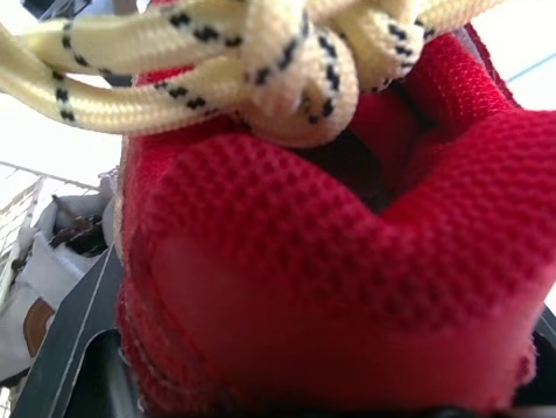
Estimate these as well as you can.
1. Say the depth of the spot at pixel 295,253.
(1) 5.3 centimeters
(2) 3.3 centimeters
(1) 5.3 centimeters
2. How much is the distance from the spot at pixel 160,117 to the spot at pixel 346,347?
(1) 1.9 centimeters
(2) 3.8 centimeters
(2) 3.8 centimeters
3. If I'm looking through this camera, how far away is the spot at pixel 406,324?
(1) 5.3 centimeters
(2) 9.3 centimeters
(1) 5.3 centimeters
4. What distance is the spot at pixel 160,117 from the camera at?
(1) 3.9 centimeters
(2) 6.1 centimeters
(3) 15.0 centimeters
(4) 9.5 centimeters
(2) 6.1 centimeters
